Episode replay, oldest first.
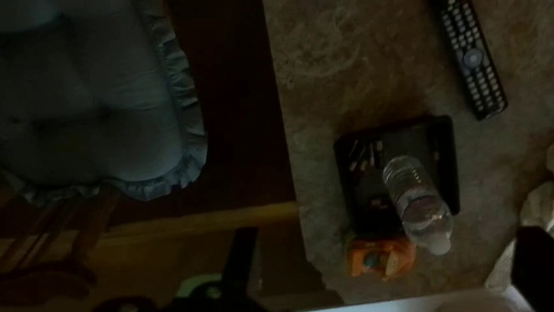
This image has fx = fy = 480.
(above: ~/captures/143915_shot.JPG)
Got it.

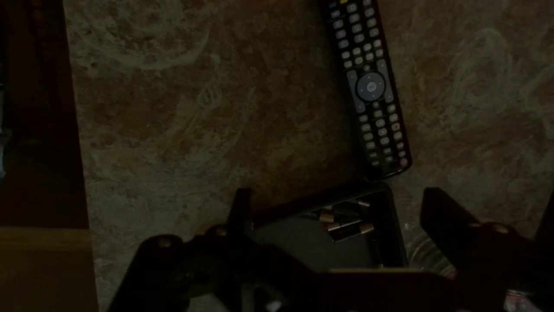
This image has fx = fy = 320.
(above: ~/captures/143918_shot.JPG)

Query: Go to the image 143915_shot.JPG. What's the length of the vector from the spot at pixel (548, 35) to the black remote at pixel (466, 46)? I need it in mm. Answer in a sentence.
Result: The estimated distance from the black remote at pixel (466, 46) to the spot at pixel (548, 35) is 125 mm.
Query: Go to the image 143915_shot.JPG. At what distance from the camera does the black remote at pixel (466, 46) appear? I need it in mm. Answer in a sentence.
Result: Measured from the camera, the black remote at pixel (466, 46) is 635 mm away.
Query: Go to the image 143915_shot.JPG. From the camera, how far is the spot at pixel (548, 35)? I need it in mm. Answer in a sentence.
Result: The spot at pixel (548, 35) has a depth from the camera of 653 mm.
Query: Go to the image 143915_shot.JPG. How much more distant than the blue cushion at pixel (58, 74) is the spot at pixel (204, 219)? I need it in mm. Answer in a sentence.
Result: The spot at pixel (204, 219) is more remote from the camera than the blue cushion at pixel (58, 74) by 563 mm.
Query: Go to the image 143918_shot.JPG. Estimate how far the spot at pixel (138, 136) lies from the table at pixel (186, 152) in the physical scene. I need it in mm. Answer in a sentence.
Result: Measured point to point, the table at pixel (186, 152) and the spot at pixel (138, 136) are 47 mm apart.
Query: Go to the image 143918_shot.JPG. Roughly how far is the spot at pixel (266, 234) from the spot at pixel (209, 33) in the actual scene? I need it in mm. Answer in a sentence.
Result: The estimated distance from the spot at pixel (209, 33) to the spot at pixel (266, 234) is 215 mm.
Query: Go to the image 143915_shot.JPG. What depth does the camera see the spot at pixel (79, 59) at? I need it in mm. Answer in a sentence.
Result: In camera coordinates, the spot at pixel (79, 59) has a depth of 797 mm.
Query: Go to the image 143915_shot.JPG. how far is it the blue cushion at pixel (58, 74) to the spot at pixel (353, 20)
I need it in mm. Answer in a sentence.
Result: Measured in 3D, the distance from the blue cushion at pixel (58, 74) to the spot at pixel (353, 20) is 493 mm.
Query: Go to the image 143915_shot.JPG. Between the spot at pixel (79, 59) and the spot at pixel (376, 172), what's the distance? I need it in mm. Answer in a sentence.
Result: The spot at pixel (79, 59) and the spot at pixel (376, 172) sit about 513 mm from each other.
